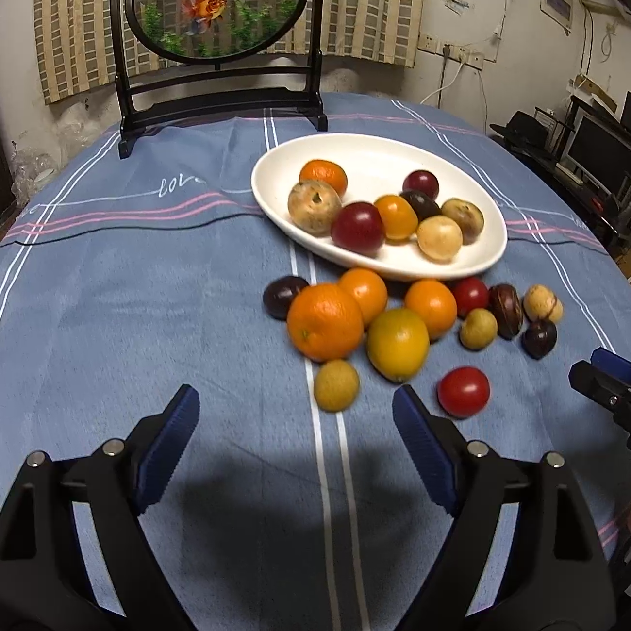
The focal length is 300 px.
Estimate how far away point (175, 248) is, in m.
0.237
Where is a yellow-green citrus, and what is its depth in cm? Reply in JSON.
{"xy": [397, 343], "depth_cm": 15.3}
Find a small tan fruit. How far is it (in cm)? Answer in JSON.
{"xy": [336, 385], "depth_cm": 14.8}
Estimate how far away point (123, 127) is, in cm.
36.8
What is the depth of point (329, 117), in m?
0.470
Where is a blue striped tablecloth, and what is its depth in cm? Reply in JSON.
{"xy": [124, 301], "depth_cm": 20.0}
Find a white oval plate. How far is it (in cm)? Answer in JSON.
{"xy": [372, 155], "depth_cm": 33.2}
